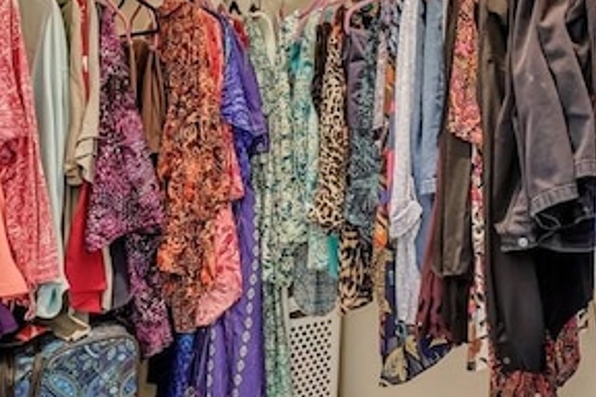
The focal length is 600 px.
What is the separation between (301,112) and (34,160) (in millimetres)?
615

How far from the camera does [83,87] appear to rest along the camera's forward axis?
5.24 feet

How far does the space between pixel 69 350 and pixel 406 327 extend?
85 cm

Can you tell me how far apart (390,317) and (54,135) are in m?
0.88

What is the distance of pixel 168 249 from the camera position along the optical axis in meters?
1.73

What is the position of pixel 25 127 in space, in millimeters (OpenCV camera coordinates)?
(-576, -168, 1496)

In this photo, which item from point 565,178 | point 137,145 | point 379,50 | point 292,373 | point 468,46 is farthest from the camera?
point 292,373

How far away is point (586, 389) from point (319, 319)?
95 cm

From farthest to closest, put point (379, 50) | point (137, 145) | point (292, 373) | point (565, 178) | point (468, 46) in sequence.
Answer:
point (292, 373), point (137, 145), point (379, 50), point (468, 46), point (565, 178)

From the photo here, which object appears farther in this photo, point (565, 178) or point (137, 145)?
point (137, 145)

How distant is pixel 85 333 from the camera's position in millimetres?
1714

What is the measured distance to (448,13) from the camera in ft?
3.84

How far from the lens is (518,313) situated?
1009 mm

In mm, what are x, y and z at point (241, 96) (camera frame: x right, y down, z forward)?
(-140, -282, 1689)

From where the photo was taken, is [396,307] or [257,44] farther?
[257,44]

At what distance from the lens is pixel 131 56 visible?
68.5 inches

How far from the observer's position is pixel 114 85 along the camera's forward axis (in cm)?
167

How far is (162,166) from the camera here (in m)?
1.77

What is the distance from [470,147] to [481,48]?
19cm

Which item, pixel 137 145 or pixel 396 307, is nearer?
pixel 396 307

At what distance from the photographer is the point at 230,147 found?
67.6 inches

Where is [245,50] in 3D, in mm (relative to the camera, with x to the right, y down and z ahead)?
(-137, -422, 1746)

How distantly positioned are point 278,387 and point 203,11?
1.13 metres
